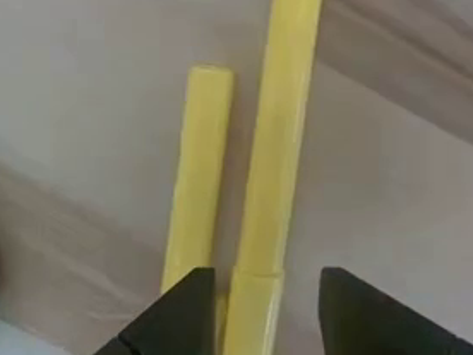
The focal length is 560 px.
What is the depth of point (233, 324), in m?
0.125
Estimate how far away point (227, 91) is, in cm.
11.5
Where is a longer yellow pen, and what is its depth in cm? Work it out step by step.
Location: (271, 139)
Opposite edges: (245, 187), (293, 194)
Apparent span = √((293 - 245)² + (194 - 187)²) = 49 px
Real span ≈ 1.0 cm
Depth = focal length × real span / apparent span = 560 × 1.0 / 49 = 11.4 cm
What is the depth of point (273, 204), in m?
0.118
